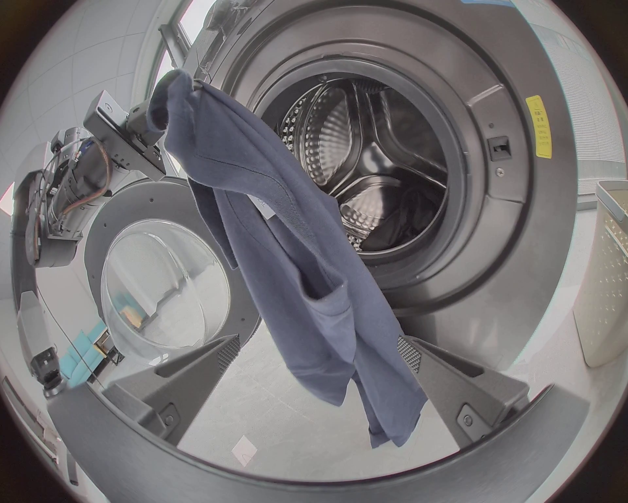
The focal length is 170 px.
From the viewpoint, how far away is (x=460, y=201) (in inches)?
5.18

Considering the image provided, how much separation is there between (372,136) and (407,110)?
10.6cm

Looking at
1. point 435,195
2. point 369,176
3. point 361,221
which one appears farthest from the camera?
point 361,221

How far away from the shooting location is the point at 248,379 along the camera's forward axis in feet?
1.723

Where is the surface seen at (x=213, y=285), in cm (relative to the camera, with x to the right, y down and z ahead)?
(-19.5, 6.8, 29.5)

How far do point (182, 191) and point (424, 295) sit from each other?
0.442 metres

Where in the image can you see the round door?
[164,288]

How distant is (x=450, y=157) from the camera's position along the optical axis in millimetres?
116

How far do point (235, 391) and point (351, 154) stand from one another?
89.7cm

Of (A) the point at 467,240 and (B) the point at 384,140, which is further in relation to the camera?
(B) the point at 384,140

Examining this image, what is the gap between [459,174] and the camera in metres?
0.119

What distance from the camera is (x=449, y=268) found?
0.177 meters

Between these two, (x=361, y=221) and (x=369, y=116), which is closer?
(x=369, y=116)

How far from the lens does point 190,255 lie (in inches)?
10.25

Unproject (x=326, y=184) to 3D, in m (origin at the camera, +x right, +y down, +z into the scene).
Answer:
(0.038, -0.209, 0.517)

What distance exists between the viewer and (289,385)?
455mm

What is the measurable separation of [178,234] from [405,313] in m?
0.422

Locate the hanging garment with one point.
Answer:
(308,275)

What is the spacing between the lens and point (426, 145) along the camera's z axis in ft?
1.034
